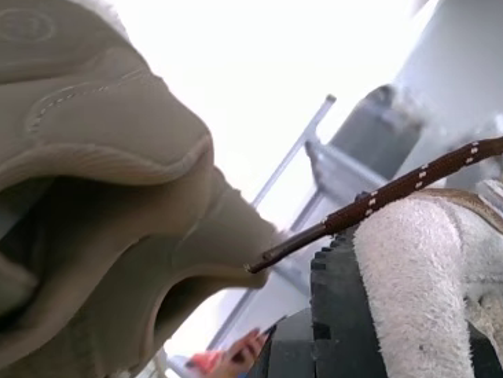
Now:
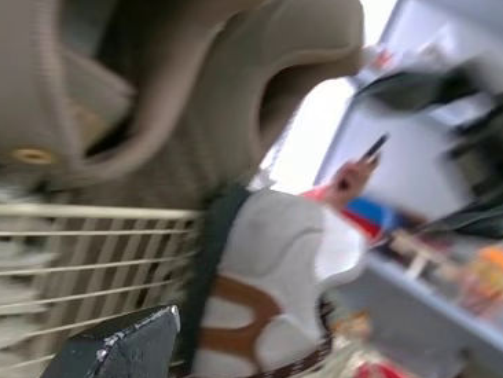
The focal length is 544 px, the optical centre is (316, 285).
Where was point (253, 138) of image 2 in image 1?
[150, 331]
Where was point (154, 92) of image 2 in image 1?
[55, 289]
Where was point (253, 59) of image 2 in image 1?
[162, 264]
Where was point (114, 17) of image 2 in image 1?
[33, 214]
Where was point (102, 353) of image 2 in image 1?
on the gripper
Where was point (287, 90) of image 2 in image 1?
[191, 292]
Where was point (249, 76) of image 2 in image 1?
[155, 278]
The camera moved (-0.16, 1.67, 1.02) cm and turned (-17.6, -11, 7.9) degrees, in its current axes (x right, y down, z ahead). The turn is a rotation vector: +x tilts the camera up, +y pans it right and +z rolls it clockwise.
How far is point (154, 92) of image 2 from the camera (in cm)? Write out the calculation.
Match in image 1: (55, 289)
Lens distortion: small
Without the rotation = (55, 289) rotated by (17.6, 11, -7.9) degrees = (159, 151)
Disparity in y = 151 - 92 = 59 px
Pixels from centre = 151 - 285 = -134 px
Depth = (focal length · move down - pixels from centre · move ahead) / disparity = (544 · 1.67 - (-134) · 1.02) / 59 = (908.48 - (-136.68)) / 59 = 1045.16 / 59 = 17.7 cm
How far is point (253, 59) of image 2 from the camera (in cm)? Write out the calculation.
Match in image 1: (162, 264)
Lens distortion: small
Without the rotation = (162, 264) rotated by (17.6, 11, -7.9) degrees = (252, 108)
Disparity in y = 108 - 59 = 49 px
Pixels from centre = 108 - 285 = -177 px
Depth = (focal length · move down - pixels from centre · move ahead) / disparity = (544 · 1.67 - (-177) · 1.02) / 49 = (908.48 - (-180.54)) / 49 = 1089.02 / 49 = 22.2 cm
